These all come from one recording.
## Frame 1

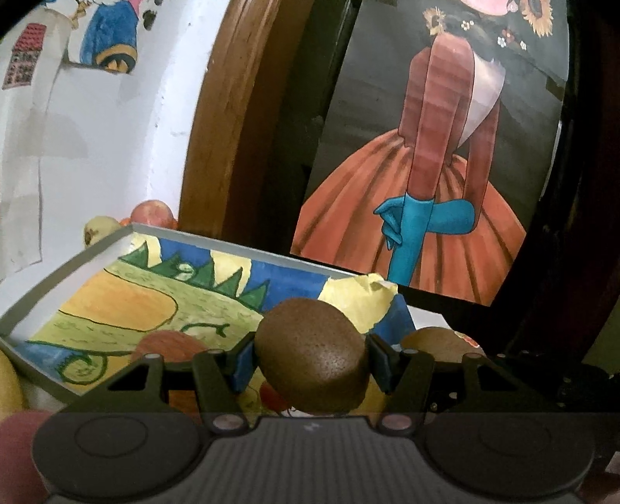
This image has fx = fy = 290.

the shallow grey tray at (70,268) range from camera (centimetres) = 21
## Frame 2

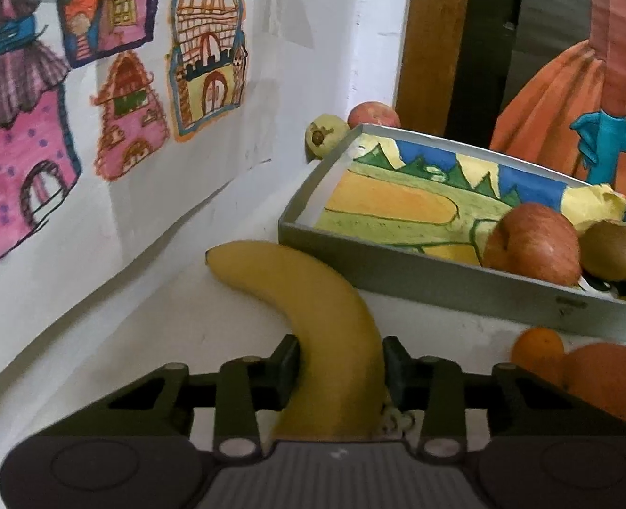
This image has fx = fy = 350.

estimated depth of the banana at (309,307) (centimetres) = 16
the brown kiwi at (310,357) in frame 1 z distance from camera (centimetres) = 12
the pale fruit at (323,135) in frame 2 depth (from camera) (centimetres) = 36
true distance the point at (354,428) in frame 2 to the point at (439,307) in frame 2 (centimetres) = 12
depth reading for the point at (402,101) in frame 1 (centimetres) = 52
